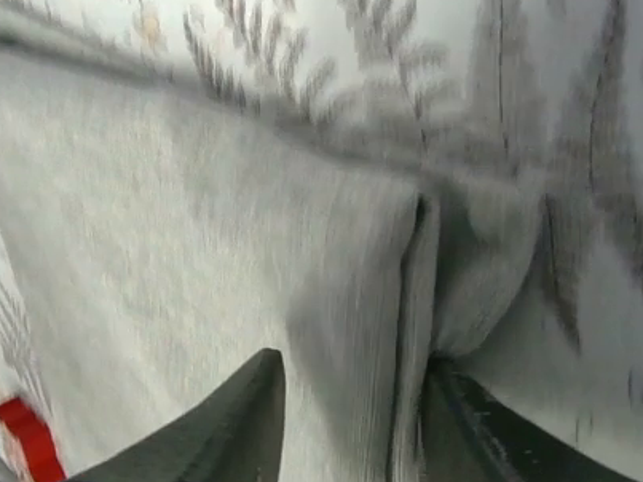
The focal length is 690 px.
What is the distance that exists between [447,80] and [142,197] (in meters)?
0.110

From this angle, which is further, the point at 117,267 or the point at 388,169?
the point at 117,267

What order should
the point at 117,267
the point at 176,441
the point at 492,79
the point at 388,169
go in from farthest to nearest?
the point at 117,267
the point at 388,169
the point at 492,79
the point at 176,441

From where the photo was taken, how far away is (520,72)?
11.1 cm

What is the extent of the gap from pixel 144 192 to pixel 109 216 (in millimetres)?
30

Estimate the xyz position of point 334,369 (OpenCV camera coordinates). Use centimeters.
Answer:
(0.3, 2.8, 14.9)

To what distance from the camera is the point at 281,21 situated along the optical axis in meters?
0.149

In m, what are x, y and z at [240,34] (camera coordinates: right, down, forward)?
(-0.018, -0.047, 0.161)

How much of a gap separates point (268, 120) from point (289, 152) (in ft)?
0.048

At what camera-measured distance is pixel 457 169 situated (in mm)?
127

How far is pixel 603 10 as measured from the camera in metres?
0.098

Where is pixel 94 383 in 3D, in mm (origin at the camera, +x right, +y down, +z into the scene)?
(-101, 64, 309)

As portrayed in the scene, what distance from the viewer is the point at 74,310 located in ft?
0.946

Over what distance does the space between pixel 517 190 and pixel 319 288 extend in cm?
4.7

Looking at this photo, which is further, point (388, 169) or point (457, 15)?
point (388, 169)

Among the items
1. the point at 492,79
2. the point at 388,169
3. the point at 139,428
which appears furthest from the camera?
the point at 139,428

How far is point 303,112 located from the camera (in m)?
0.154

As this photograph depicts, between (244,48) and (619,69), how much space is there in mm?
89

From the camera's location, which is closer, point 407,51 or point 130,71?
point 407,51

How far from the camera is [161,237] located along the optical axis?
203 millimetres

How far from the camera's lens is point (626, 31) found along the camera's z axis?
0.097 m

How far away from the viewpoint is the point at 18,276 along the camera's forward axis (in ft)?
1.058

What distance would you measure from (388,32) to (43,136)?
0.150 m
